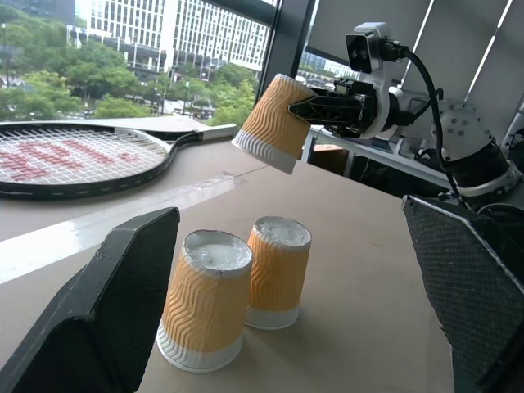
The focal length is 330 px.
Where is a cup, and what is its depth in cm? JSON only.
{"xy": [199, 336], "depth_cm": 22.8}
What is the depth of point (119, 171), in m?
0.489
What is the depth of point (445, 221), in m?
0.075
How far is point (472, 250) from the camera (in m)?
0.067
